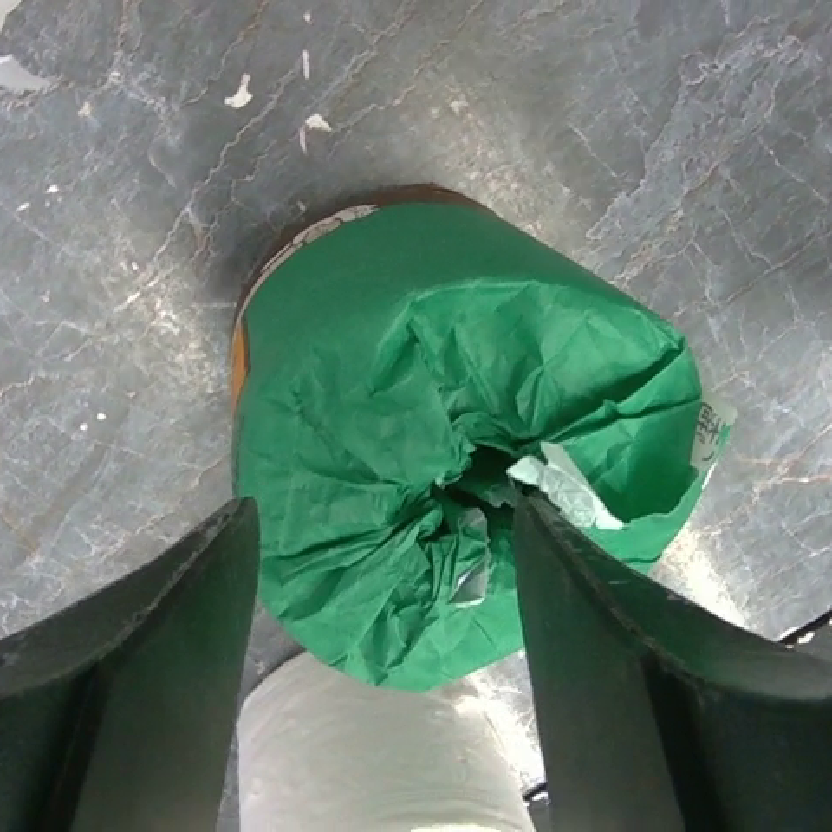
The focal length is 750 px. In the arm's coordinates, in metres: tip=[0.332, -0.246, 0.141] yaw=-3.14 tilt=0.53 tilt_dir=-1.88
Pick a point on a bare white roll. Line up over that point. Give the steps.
Bare white roll: pixel (370, 758)
Going straight down, the gripper lands at: (375, 485)
Offset right in the picture ≈ 0.006 m
Offset up in the picture ≈ -0.138 m
Picture right, in the arm's axes = (cos(yaw), sin(yaw)) = (cos(-3.14), sin(-3.14)) = (-1.000, -0.002)
Picture up, in the arm's axes = (-sin(yaw), cos(yaw)) = (0.002, -1.000)
Move = offset right × picture right + offset up × picture up = 0.006 × (-1.000, -0.002) + (-0.138) × (0.002, -1.000) = (-0.006, 0.138) m
Target = tip + move = (0.332, -0.246) + (-0.006, 0.138) = (0.326, -0.108) m
Length of the move = √((-0.006)² + 0.138²) = 0.138 m
Lined up already (within 0.02 m)? 0.138 ≥ 0.02, so no
